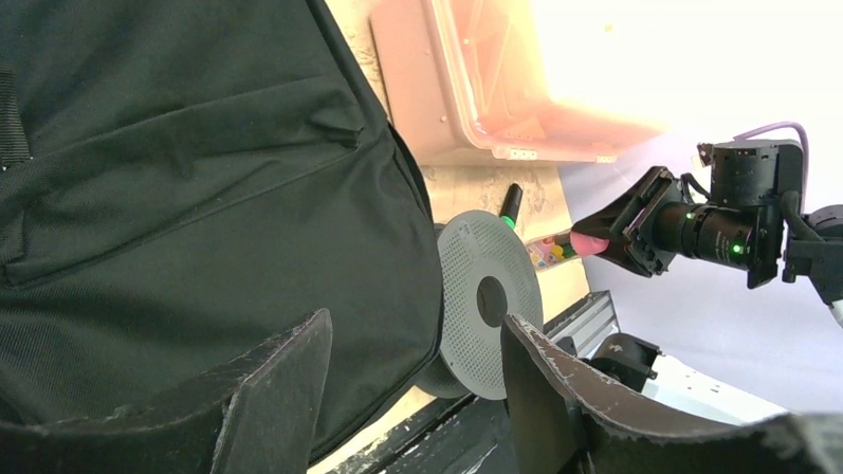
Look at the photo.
> right shift needed to reach the bag at (175, 179)?
No.
> How far does the TCP still need to travel forward to reach the level of the bag at (175, 179) in cm?
12.2
